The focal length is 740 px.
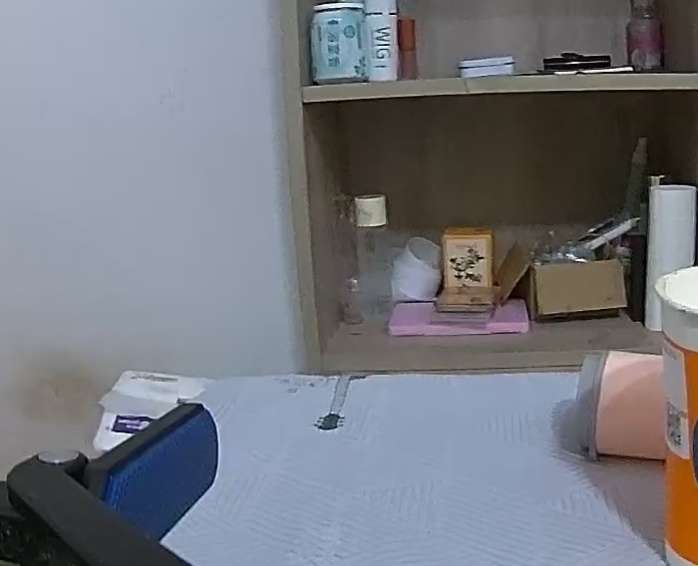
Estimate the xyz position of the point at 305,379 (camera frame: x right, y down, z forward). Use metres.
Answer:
(-0.034, 0.073, 0.567)

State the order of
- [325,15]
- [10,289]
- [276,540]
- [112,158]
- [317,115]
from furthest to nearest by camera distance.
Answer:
1. [10,289]
2. [112,158]
3. [317,115]
4. [325,15]
5. [276,540]

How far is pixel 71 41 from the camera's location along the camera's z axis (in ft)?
3.859

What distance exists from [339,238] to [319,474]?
54.0 centimetres

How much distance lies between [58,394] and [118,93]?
0.581m

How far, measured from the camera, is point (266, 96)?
3.761 feet

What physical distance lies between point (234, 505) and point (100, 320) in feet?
3.228

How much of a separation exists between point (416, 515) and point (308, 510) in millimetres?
57

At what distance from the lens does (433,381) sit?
21.55 inches

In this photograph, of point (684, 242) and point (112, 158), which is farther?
point (112, 158)

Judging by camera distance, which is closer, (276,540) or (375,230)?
(276,540)

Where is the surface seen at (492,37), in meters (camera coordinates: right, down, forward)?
(0.197, -0.346, 0.991)

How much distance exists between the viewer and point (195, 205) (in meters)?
1.212

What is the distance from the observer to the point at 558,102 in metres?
0.996

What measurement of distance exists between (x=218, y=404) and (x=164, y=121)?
770mm

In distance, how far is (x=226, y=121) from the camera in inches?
45.99

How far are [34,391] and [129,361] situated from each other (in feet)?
0.777

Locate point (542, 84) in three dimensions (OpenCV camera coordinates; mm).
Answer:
(203, -211, 749)

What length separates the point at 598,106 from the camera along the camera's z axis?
98.6 cm

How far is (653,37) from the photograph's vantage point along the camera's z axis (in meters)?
0.917

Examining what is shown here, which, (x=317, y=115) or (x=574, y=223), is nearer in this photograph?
(x=317, y=115)

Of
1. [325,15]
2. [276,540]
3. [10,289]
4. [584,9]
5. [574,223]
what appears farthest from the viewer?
[10,289]

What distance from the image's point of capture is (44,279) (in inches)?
50.98
